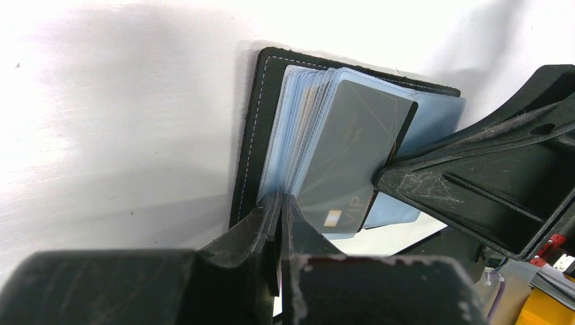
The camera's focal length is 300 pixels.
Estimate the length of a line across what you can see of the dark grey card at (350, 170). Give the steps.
Physical size ≈ 8.4 cm
Opposite edges: (328, 232), (379, 91)
Size in the image = √((379 − 328)² + (232 − 91)²) = 150 px
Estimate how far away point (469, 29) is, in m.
0.195
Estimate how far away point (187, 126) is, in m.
0.119
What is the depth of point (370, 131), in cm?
15.5
